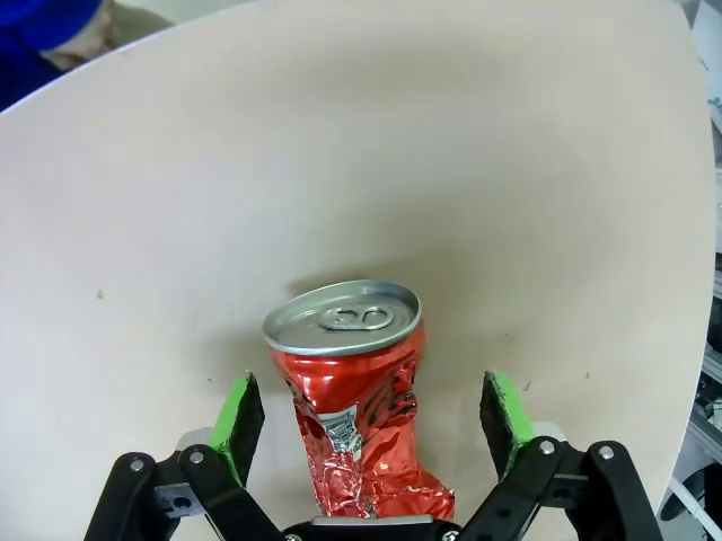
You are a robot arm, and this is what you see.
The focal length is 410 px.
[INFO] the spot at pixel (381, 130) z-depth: 140 millimetres.
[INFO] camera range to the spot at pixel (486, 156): 144 millimetres.
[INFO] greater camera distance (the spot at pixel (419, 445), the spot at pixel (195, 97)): The spot at pixel (419, 445).
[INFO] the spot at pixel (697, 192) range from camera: 151 millimetres.
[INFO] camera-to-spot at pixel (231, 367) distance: 163 millimetres.
